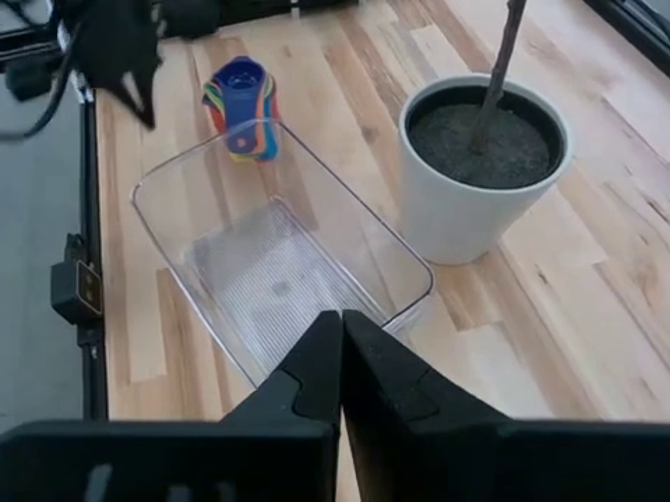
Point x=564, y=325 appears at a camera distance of 16.8 in.
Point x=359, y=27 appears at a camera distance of 26.8 in.
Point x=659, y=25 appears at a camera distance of 25.5 in.
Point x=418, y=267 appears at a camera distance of 18.1 in.
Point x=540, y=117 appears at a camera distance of 15.3 in.
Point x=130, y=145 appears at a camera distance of 21.5 in.
